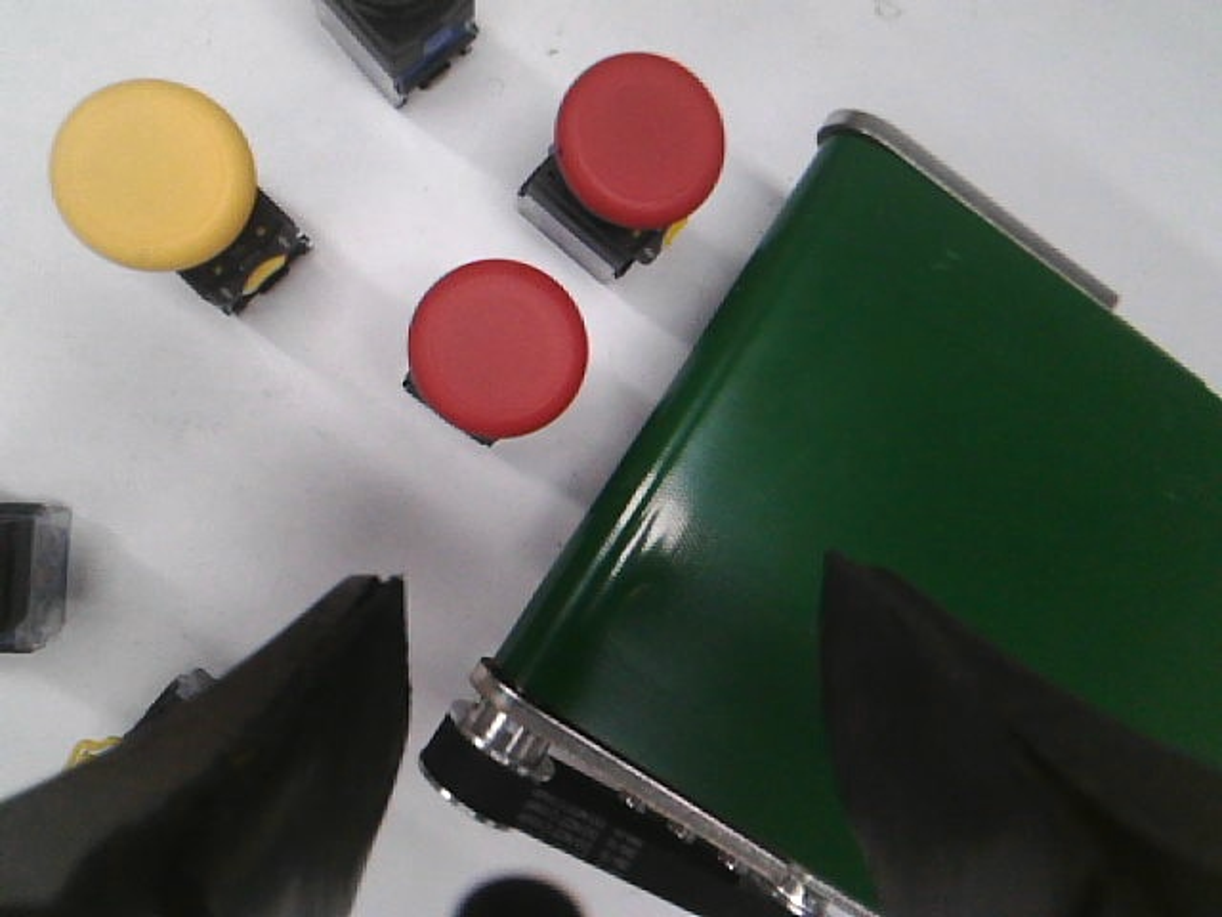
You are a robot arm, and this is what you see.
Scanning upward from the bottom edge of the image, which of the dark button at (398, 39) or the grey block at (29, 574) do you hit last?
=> The dark button.
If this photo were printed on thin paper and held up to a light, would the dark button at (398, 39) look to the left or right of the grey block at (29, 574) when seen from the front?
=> Right.
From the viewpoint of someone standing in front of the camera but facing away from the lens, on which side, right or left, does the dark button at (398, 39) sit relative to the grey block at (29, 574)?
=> Right.
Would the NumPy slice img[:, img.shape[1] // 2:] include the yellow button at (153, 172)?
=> No.
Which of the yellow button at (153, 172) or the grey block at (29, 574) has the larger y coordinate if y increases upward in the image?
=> The yellow button.
